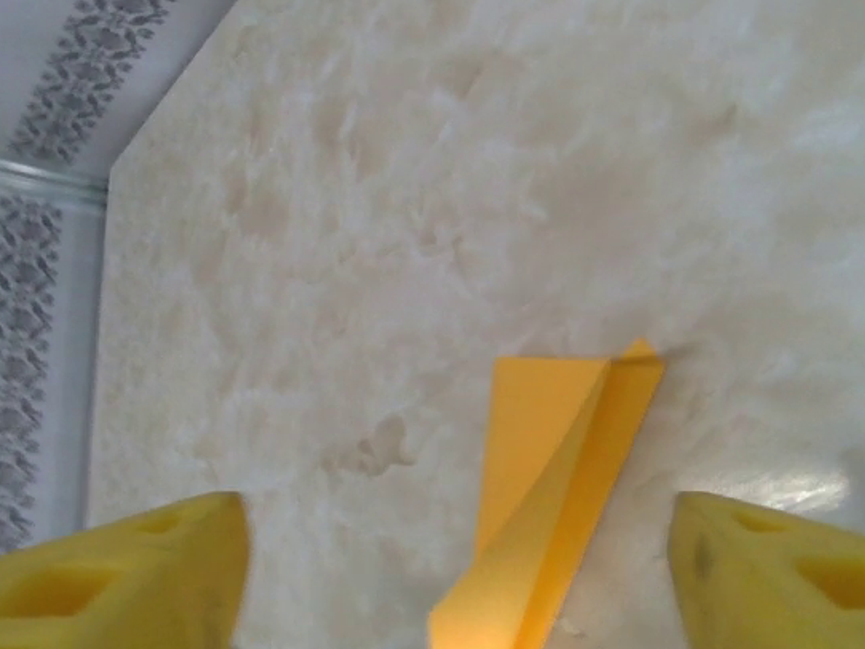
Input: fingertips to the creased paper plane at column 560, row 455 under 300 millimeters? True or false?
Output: True
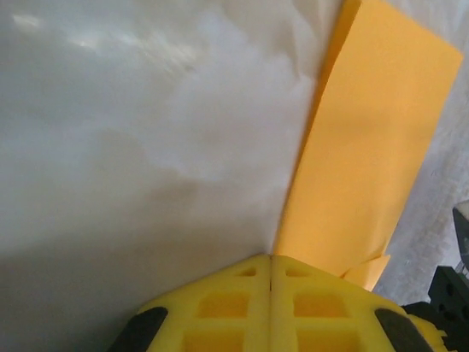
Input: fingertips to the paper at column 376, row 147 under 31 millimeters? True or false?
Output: False
